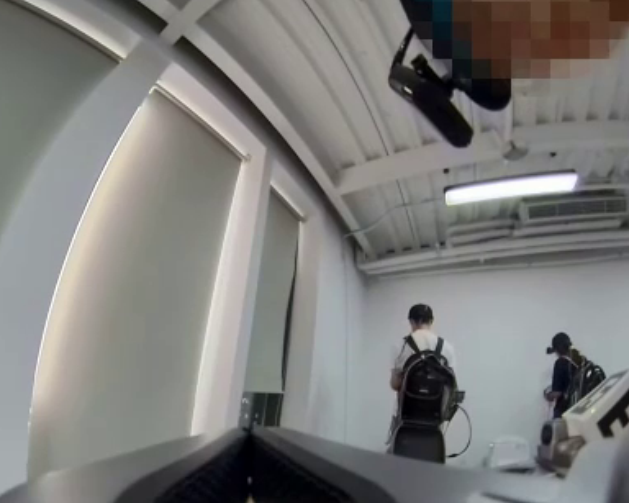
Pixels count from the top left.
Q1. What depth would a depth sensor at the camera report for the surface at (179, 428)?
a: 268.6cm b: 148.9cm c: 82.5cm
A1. c: 82.5cm

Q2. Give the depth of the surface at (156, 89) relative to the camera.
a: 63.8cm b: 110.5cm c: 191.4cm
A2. b: 110.5cm

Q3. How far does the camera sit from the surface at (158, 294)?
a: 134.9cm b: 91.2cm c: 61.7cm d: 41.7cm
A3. b: 91.2cm

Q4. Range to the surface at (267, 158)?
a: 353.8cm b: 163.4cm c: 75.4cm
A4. b: 163.4cm

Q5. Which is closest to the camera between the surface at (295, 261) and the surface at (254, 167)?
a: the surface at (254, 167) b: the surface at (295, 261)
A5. a: the surface at (254, 167)

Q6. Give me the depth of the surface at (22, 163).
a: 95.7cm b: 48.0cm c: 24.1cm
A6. b: 48.0cm

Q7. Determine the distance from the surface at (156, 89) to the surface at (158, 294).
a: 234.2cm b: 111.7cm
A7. b: 111.7cm

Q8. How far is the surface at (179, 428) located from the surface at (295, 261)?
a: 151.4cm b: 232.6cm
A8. a: 151.4cm

